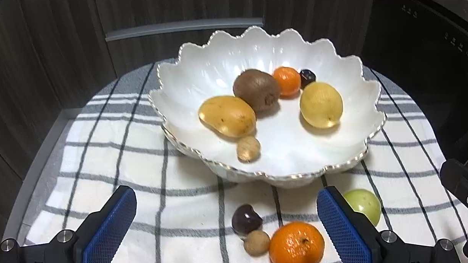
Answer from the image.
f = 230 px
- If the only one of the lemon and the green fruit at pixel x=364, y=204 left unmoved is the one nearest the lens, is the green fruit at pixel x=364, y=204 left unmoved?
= yes
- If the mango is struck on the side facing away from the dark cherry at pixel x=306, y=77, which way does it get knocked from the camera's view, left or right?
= right
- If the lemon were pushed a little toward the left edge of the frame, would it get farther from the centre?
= no
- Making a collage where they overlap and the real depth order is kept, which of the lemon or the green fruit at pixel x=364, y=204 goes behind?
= the lemon
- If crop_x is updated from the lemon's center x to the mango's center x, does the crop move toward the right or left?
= left
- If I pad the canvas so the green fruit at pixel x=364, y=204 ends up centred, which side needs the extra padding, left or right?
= right
